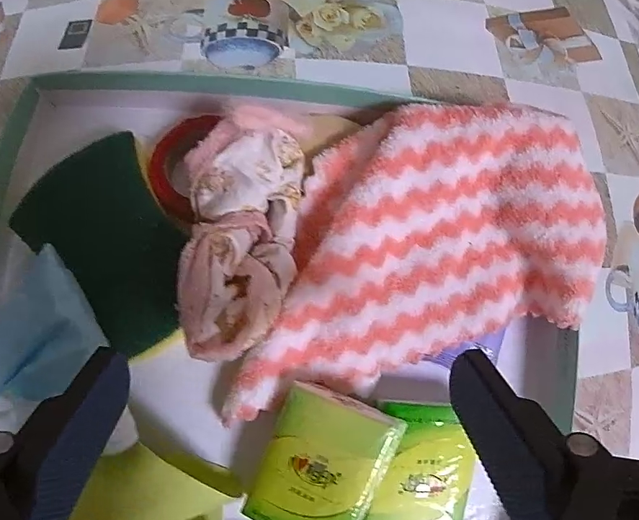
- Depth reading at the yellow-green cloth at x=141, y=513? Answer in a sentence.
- From the viewpoint of this photo, the yellow-green cloth at x=141, y=513 is 0.144 m away.
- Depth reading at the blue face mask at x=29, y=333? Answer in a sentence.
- From the viewpoint of this photo, the blue face mask at x=29, y=333 is 0.136 m away.
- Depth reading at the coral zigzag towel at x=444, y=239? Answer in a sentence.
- From the viewpoint of this photo, the coral zigzag towel at x=444, y=239 is 0.189 m away.
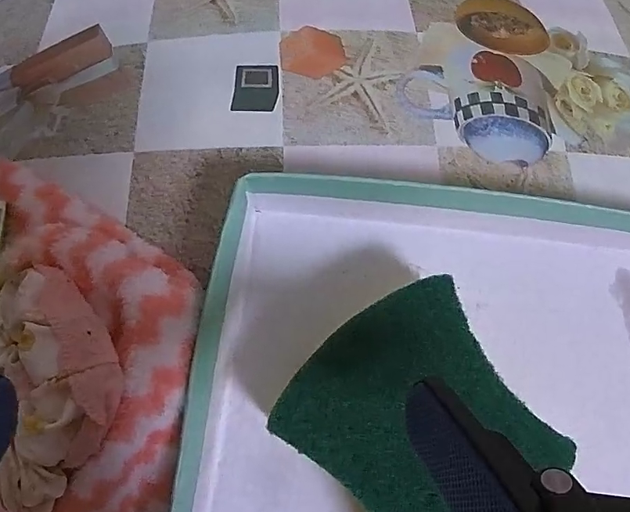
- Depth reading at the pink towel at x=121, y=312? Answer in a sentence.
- From the viewpoint of this photo, the pink towel at x=121, y=312 is 0.142 m away.
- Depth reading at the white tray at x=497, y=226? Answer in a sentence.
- From the viewpoint of this photo, the white tray at x=497, y=226 is 0.182 m away.
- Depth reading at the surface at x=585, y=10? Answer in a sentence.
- From the viewpoint of this photo, the surface at x=585, y=10 is 0.223 m away.
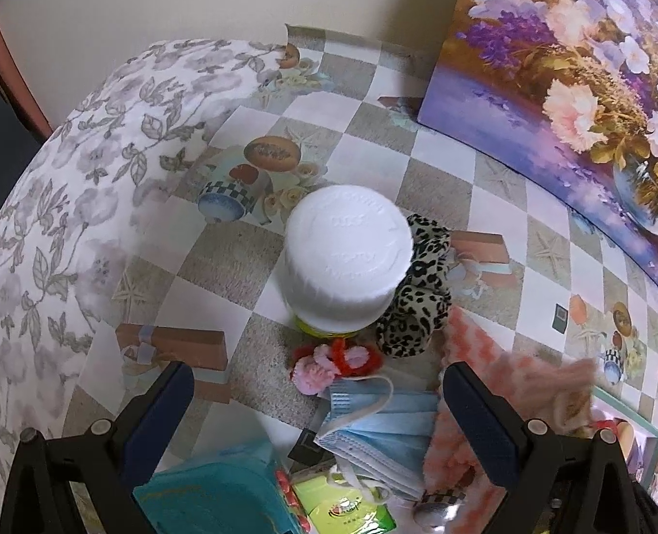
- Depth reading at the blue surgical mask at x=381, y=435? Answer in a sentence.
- From the viewpoint of this photo, the blue surgical mask at x=381, y=435 is 0.158 m away.
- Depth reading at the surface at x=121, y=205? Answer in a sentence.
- From the viewpoint of this photo, the surface at x=121, y=205 is 0.225 m away.
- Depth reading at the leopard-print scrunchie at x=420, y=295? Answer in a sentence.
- From the viewpoint of this photo, the leopard-print scrunchie at x=420, y=295 is 0.162 m away.
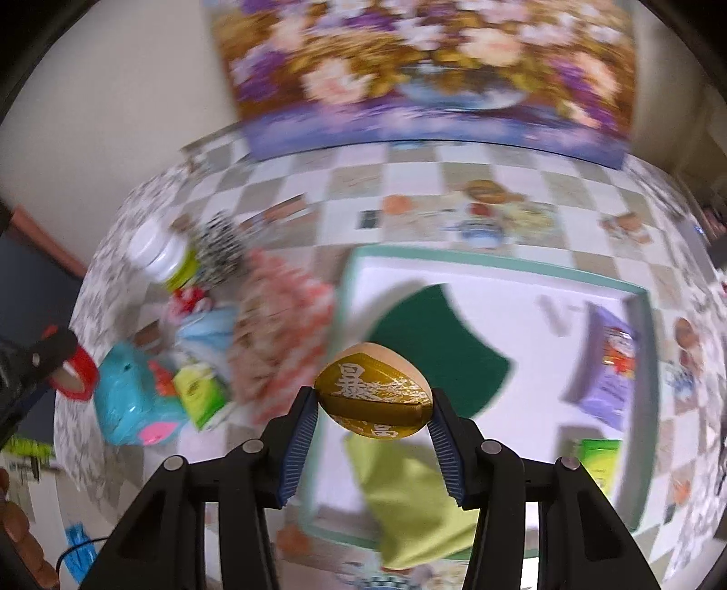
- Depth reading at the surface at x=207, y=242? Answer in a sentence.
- From the viewpoint of this photo, the surface at x=207, y=242 is 0.238 m away.
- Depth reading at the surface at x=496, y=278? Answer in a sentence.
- From the viewpoint of this photo, the surface at x=496, y=278 is 0.226 m away.
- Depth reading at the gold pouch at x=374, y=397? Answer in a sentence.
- From the viewpoint of this photo, the gold pouch at x=374, y=397 is 0.103 m away.
